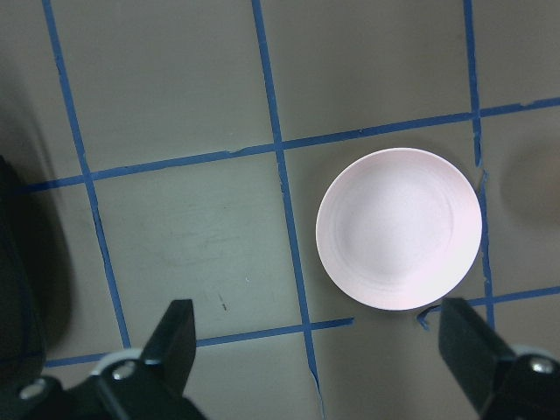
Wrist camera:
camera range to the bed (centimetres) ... not in frame
